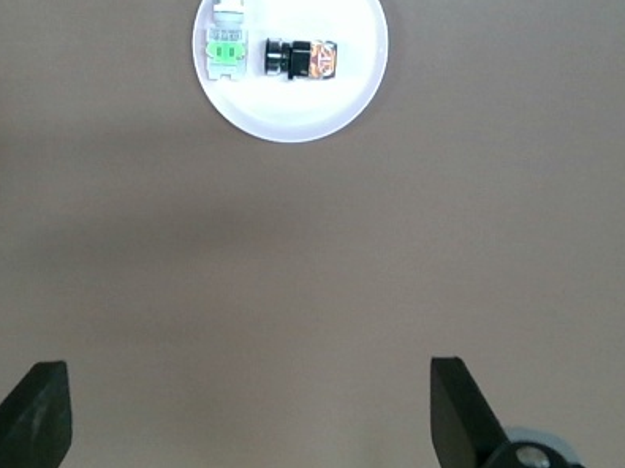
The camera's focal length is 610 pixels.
the move, not forward, that aims the claw at the pink plate at 326,105?
A: right by 5 cm; down by 5 cm B: left by 5 cm; down by 5 cm C: right by 5 cm; up by 5 cm D: left by 5 cm; up by 5 cm
-> C
Compute the distance along the gripper's forward axis from the finger tips to the orange switch at 306,59.
A: 12 cm B: 42 cm C: 6 cm D: 22 cm
-> B
Give the two-axis move, ignoring depth, that centers the gripper on the orange switch at 306,59.
A: left by 3 cm; down by 9 cm B: left by 3 cm; up by 9 cm C: right by 3 cm; down by 9 cm D: right by 3 cm; up by 9 cm
-> D
How far away does the pink plate at 326,105 sit from the point where this was shot?
A: 125 cm B: 60 cm
-> B
